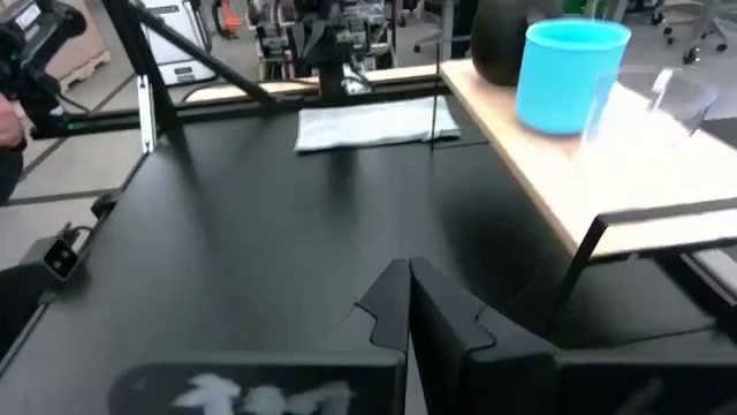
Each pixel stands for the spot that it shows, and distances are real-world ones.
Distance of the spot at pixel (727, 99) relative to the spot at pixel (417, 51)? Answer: About 2290 mm.
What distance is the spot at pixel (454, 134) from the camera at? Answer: About 685 mm.
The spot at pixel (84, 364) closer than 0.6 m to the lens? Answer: Yes.
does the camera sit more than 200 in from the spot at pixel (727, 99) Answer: No.
